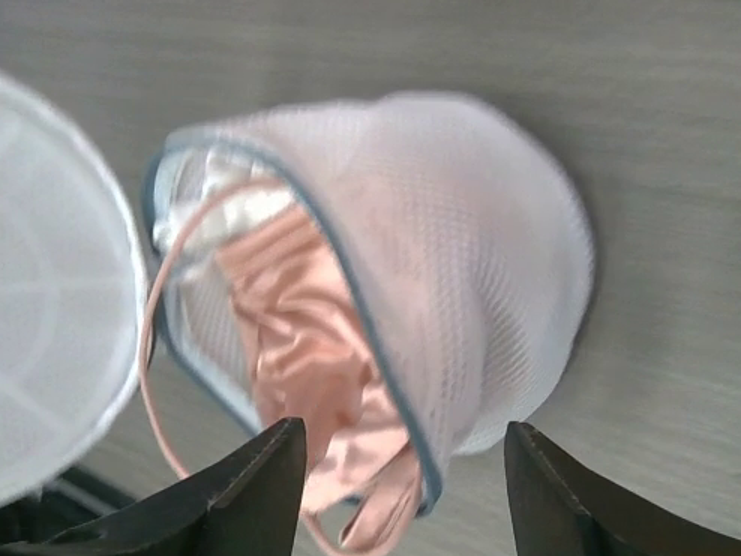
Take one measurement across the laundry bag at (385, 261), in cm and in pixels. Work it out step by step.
Actual size ≈ 19.9 cm
Endpoints: (213, 395), (538, 143)
Apparent size = √((538 - 213)² + (395 - 143)²) = 411 px
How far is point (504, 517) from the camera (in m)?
0.32
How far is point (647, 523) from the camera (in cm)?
8.0
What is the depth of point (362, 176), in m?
0.21
